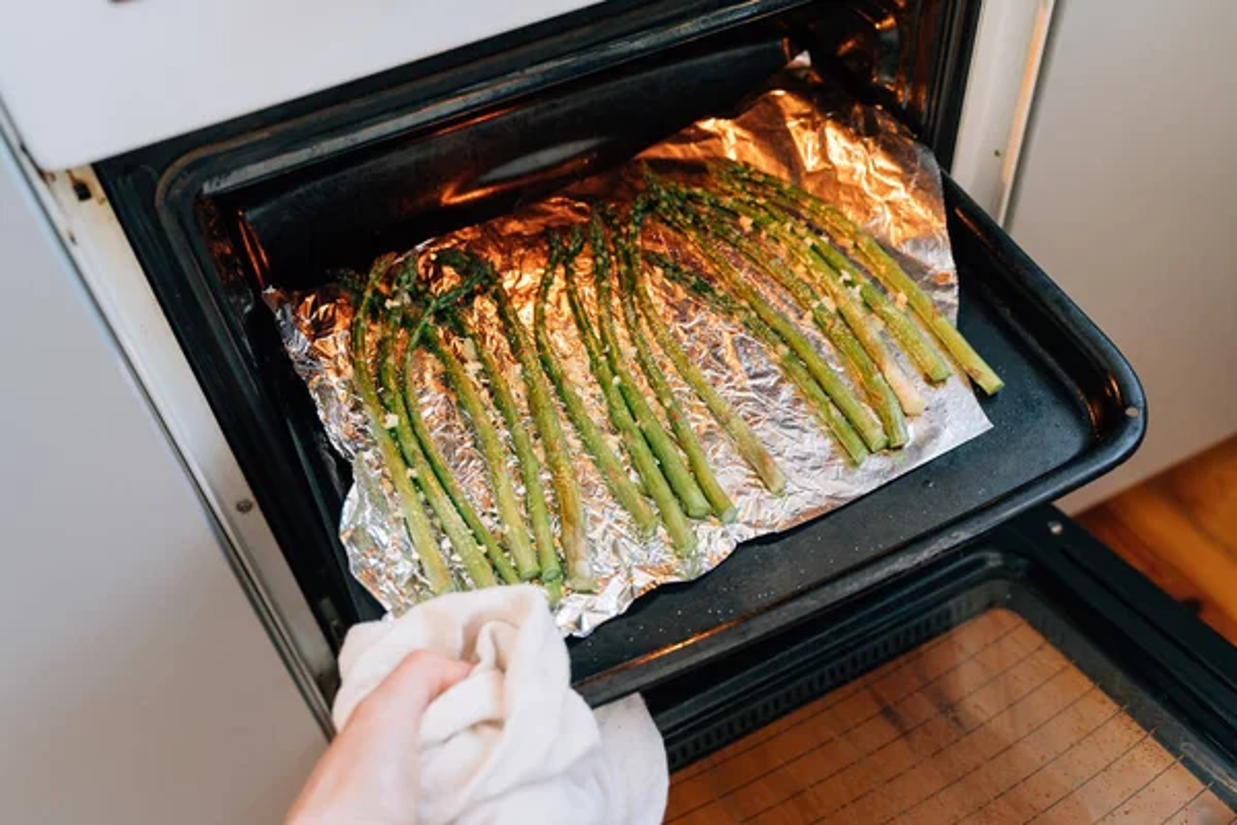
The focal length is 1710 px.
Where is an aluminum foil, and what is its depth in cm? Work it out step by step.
Location: (720, 347)
Endpoints: (343, 514), (943, 217)
Size in pixels = √((943 - 343)² + (514 - 217)²) = 669 px
Physical size ≈ 35.4 cm
Depth = focal length × physical size / size in pixels = 1710 × 35.4 / 669 = 90.5 cm
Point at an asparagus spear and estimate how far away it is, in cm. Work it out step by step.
Location: (543, 423)
Endpoints: (469, 254), (592, 588)
Size in pixels = √((592 - 469)² + (588 - 254)²) = 356 px
Physical size ≈ 17.8 cm
Depth = focal length × physical size / size in pixels = 1710 × 17.8 / 356 = 85.5 cm
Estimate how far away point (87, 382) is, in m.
0.72
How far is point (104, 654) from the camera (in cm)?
80.0
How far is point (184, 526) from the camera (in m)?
0.78
